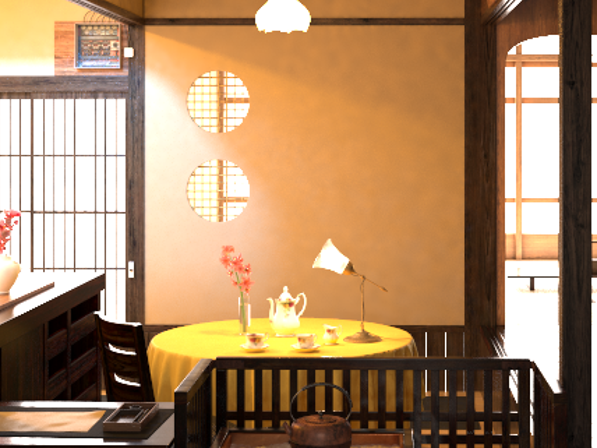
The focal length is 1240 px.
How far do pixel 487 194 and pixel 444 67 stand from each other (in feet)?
2.93

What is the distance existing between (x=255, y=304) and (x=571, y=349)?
4204 millimetres

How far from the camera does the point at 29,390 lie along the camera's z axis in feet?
18.0

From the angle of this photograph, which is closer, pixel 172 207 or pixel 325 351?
pixel 325 351

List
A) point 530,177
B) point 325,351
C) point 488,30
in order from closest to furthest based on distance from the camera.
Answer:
point 325,351 → point 488,30 → point 530,177

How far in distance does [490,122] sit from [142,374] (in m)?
3.84

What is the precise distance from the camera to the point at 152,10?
8.27m

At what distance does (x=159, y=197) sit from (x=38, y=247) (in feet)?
7.71

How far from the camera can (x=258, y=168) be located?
830 centimetres

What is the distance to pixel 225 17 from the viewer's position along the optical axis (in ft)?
27.0

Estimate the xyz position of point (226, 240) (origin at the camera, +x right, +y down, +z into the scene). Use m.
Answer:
(-0.48, 0.11, 8.34)

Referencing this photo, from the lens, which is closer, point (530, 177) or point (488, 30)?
point (488, 30)

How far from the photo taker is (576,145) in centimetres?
430

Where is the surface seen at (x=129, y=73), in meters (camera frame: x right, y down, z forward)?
(-1.13, -1.01, 8.31)

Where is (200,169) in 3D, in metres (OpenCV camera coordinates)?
(-0.90, -0.50, 11.38)

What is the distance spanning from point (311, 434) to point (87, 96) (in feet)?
16.2

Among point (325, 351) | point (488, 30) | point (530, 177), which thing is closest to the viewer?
point (325, 351)

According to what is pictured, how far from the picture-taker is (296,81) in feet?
27.0

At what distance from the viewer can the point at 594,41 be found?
54.0ft

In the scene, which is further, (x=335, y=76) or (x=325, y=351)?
(x=335, y=76)

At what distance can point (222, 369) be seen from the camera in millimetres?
4401

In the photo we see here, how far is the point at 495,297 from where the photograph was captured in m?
8.24

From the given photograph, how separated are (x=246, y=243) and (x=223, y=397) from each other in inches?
156
